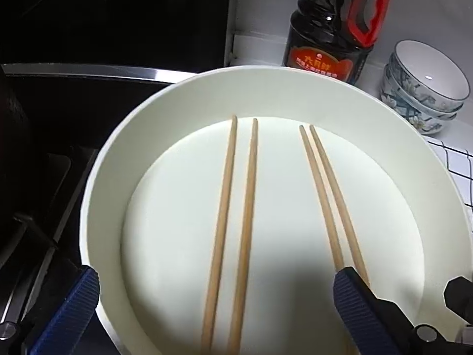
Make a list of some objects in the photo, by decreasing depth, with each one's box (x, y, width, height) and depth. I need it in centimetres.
patterned ceramic bowl: [387, 40, 83, 73]; 31.2 cm
patterned ceramic bowl: [380, 65, 77, 70]; 29.9 cm
wooden chopstick: [310, 125, 60, 161]; 21.8 cm

